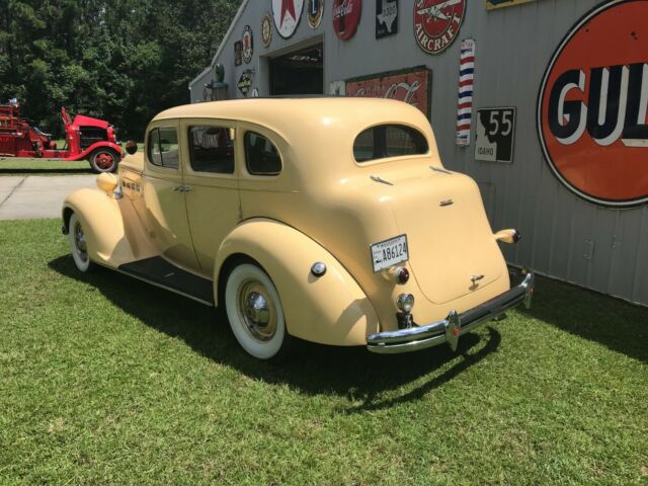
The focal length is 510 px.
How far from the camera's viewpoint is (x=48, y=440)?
2.83 m

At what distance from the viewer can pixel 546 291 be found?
209 inches

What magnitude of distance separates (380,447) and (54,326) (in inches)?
118

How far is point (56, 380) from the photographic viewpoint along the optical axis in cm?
346

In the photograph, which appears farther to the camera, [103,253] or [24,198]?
[24,198]

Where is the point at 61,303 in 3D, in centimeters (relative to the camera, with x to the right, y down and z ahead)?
(-248, 57, 486)

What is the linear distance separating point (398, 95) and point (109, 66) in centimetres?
3718

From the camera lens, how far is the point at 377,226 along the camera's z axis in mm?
3232

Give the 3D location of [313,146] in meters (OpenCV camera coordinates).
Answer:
(-0.07, -0.67, 3.57)

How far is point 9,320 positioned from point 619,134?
5.75 meters

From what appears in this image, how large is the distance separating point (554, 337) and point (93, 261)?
4.57m

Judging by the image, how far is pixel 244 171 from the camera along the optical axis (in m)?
3.94

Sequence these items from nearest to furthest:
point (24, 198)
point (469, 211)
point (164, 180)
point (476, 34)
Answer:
point (469, 211) < point (164, 180) < point (476, 34) < point (24, 198)

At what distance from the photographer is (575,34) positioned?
16.9 feet

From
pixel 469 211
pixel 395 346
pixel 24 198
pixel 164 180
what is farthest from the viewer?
pixel 24 198

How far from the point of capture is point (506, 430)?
2.95m

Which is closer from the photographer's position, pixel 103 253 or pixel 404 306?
pixel 404 306

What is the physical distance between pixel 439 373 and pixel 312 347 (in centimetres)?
98

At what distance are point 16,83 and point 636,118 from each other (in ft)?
140

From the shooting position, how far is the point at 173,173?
459 centimetres

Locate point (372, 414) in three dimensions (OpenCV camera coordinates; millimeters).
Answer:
(290, 1033, 3096)

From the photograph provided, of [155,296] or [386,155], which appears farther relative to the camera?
[155,296]

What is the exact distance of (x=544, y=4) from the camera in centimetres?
544
